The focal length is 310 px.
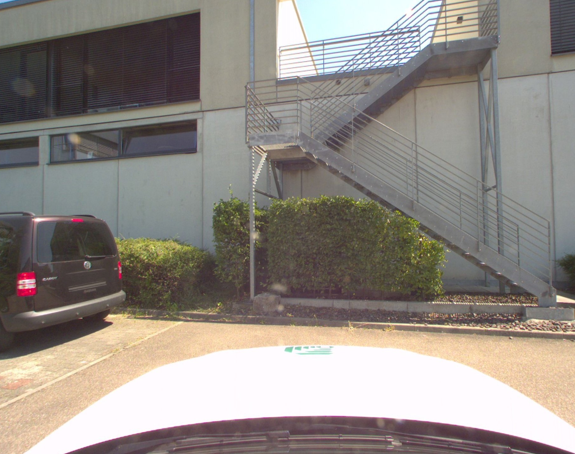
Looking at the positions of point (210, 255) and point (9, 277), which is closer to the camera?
point (9, 277)

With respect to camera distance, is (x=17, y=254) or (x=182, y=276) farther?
(x=182, y=276)

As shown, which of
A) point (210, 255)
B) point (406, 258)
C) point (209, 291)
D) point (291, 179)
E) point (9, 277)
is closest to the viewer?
point (9, 277)

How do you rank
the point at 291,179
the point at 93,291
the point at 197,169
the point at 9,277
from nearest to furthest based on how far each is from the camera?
1. the point at 9,277
2. the point at 93,291
3. the point at 291,179
4. the point at 197,169

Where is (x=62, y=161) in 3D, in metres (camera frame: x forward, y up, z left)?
(10.88, 2.20, 7.58)

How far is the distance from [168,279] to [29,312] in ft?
7.58

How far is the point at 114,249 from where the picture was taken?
5407 mm

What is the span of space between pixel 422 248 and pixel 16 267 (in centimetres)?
593

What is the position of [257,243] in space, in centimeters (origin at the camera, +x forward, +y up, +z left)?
(656, -35, 63)

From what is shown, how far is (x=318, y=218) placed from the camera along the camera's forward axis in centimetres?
562

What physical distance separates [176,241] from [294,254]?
3116 mm

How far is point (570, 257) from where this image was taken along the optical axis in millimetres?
5972

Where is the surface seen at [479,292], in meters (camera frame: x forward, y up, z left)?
(5.70, -1.24, -3.72)

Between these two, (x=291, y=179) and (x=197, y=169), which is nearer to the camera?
(x=291, y=179)

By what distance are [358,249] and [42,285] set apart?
15.5 ft

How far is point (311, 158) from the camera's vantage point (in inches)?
268

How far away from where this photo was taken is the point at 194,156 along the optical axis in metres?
9.06

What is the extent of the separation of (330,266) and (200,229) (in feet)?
15.3

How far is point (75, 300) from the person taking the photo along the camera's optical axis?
15.2 ft

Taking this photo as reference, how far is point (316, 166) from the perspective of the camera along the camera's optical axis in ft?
26.3

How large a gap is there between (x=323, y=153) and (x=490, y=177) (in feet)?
13.8

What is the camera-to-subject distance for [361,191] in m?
6.57

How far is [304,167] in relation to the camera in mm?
8068
